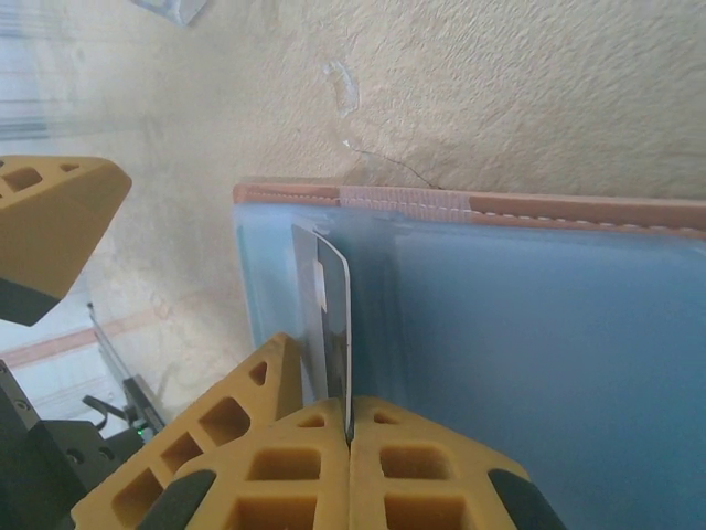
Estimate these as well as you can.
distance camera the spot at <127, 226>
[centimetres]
31.3 cm

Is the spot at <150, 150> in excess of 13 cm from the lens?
yep

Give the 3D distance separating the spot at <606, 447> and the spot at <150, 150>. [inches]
9.2 in

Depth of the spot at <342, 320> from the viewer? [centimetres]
9.9 cm

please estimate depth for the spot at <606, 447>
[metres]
0.071 m

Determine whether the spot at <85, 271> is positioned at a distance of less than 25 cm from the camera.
nope

